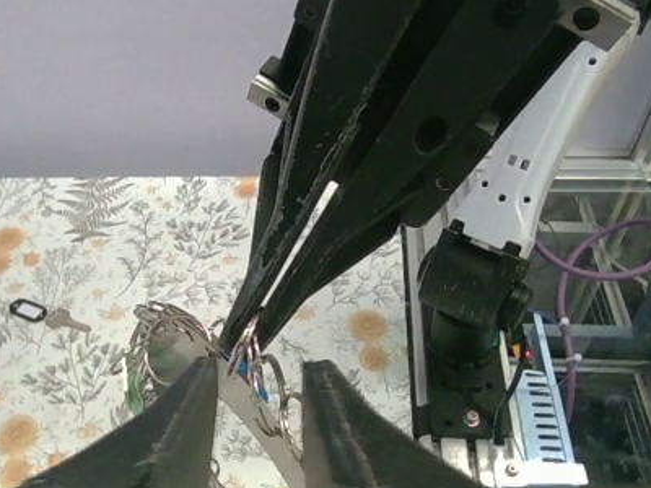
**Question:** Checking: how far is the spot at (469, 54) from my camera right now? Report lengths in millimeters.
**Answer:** 157

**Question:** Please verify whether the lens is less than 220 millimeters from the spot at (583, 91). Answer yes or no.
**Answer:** No.

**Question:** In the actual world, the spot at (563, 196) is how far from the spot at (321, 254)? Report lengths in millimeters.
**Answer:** 708

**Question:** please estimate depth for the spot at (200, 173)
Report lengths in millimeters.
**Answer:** 891

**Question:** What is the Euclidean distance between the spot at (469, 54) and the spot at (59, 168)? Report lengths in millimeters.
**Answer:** 840

